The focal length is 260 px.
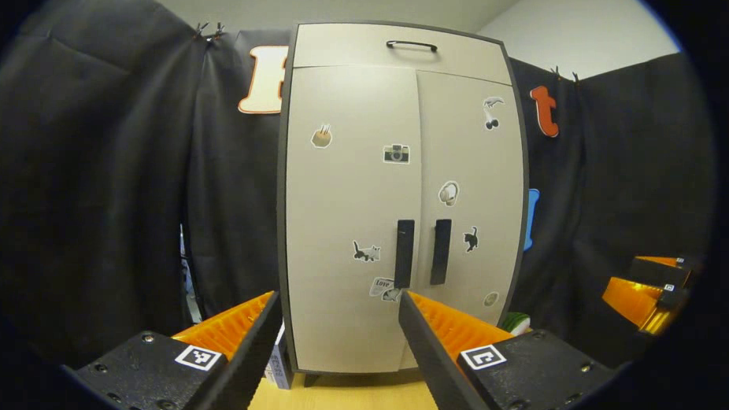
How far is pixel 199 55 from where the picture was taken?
612 mm

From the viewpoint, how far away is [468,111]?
40.2 cm

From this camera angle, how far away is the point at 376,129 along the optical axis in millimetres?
409

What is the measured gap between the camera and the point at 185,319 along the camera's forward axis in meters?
0.621

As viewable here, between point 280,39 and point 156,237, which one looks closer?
point 156,237

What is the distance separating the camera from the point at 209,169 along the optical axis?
2.342 ft

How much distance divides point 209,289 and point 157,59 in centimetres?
89.0

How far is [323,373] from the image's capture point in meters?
0.479

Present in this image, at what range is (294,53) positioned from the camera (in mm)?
422

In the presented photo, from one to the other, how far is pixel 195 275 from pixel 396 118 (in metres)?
0.863

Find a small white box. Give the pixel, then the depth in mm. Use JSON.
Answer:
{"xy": [278, 364], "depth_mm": 496}

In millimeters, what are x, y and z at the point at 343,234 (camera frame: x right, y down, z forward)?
(-35, 56, 421)

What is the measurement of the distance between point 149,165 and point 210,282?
1.666 ft

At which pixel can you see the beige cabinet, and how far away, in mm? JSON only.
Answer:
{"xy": [342, 95], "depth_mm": 400}

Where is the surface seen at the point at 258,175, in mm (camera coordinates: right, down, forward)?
(-340, -106, 753)

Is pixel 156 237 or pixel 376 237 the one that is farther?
pixel 156 237

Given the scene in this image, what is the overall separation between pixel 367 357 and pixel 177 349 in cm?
52.6

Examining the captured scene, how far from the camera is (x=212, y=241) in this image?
738 mm

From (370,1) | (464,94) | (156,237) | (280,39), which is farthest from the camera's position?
(370,1)
